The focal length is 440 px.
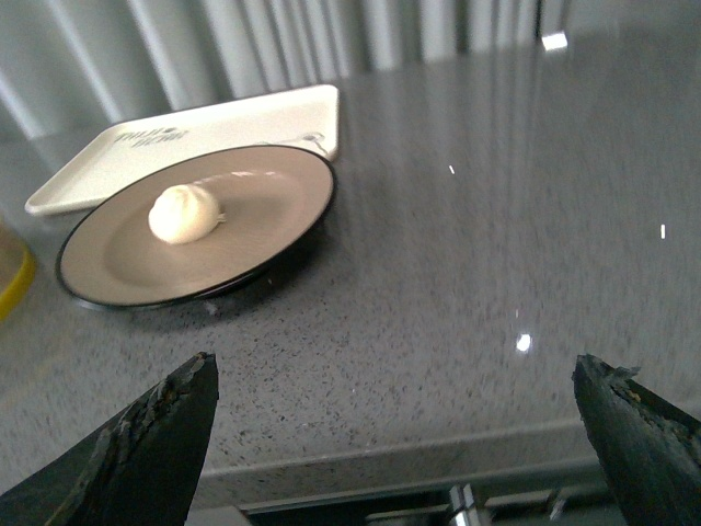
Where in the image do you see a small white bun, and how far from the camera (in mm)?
(184,214), 347 mm

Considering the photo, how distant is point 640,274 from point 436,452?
0.588 ft

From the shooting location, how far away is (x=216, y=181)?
1.387ft

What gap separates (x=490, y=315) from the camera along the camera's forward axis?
275 millimetres

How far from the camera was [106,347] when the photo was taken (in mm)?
316

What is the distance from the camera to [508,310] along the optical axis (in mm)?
275

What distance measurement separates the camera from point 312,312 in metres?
0.306

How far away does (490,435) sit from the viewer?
21.6 cm

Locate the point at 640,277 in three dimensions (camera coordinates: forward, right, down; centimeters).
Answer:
(27.6, 18.5, 0.6)

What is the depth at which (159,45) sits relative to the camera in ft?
2.255

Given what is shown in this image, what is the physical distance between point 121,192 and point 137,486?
15.41 inches

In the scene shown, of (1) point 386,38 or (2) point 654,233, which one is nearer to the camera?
(2) point 654,233

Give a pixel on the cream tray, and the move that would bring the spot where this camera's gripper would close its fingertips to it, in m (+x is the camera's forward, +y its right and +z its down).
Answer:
(220, 130), offset (0.522, -0.194, -0.220)

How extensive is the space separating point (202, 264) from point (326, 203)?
0.351 feet

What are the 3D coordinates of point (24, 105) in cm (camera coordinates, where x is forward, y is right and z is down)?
(74.2, -56.0, -28.0)

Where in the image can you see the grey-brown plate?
[264, 209]

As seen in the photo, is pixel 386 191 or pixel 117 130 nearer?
pixel 386 191

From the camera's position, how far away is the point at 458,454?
21.9 cm

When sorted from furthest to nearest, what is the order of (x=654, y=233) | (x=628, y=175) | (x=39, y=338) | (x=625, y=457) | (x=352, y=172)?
(x=352, y=172) > (x=628, y=175) > (x=39, y=338) > (x=654, y=233) > (x=625, y=457)

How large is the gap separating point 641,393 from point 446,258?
0.246 m
